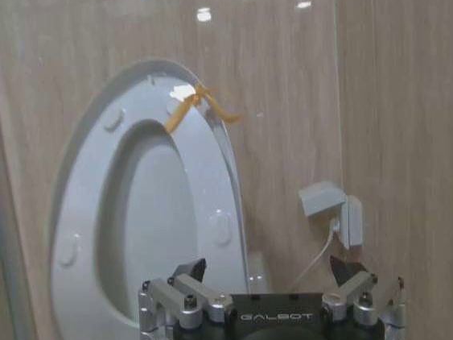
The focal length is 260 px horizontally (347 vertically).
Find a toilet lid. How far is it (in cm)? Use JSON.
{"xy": [146, 202], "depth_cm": 54.1}
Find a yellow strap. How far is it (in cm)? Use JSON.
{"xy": [191, 101], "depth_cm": 50.4}
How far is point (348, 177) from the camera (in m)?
0.772
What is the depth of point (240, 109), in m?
0.807
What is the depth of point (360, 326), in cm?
12.7
